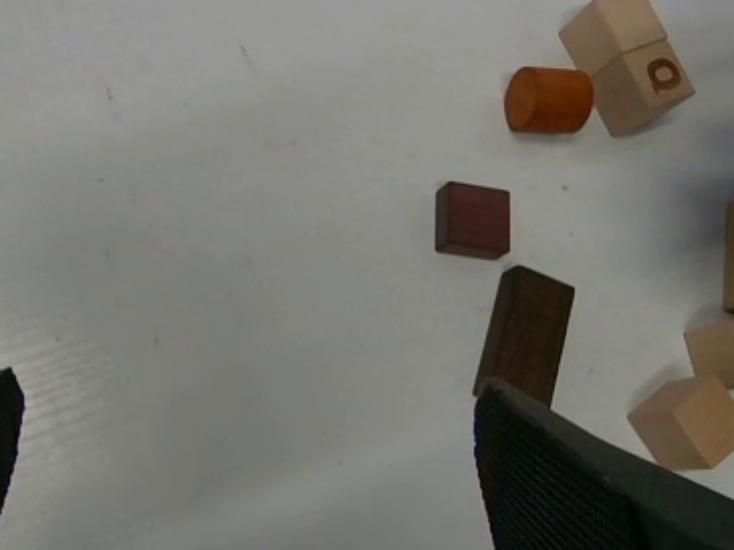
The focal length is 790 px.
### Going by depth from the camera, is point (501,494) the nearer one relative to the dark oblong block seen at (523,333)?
yes

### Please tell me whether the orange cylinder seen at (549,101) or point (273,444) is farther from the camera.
The orange cylinder seen at (549,101) is the more distant one.

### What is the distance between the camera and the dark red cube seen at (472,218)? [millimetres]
The camera is 349 mm from the dark red cube seen at (472,218).

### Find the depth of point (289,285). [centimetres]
I'd say 32.6 cm.

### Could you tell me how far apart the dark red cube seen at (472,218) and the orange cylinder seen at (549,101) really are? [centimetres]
Somewhere around 6.5 cm.

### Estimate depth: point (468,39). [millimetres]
Roughly 391 mm.

